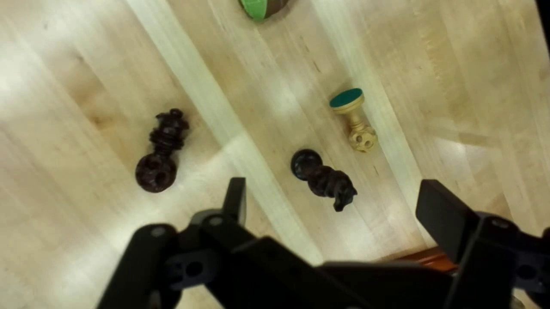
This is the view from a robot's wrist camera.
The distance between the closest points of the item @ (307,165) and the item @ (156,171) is 9.5 cm.
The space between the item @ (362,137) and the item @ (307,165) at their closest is 2.9 cm.
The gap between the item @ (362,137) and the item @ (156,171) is 12.0 cm.
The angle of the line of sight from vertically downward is 17°.
